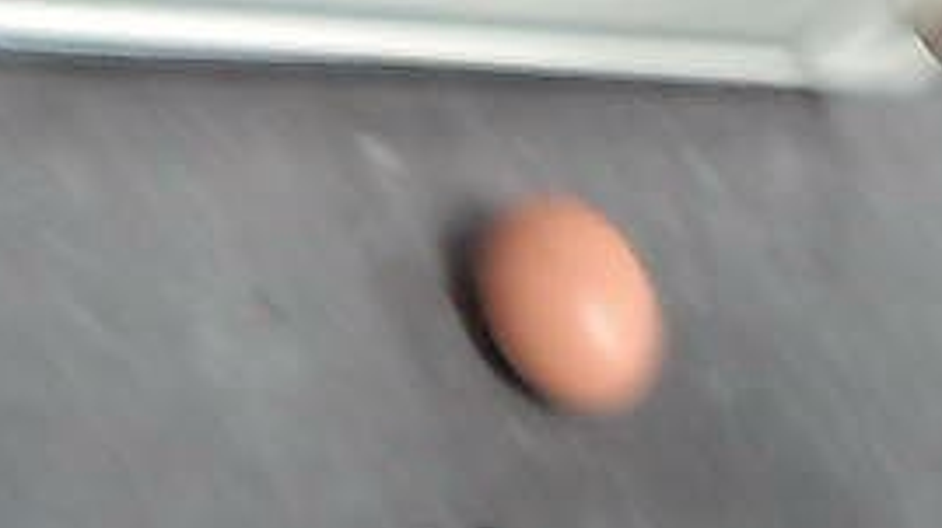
**With the gripper opened to 2 centimeters, will the egg fit between the fingers?**
Nope

**i need the depth for the egg
(Unit: cm)**
Approx. 41.1 centimeters

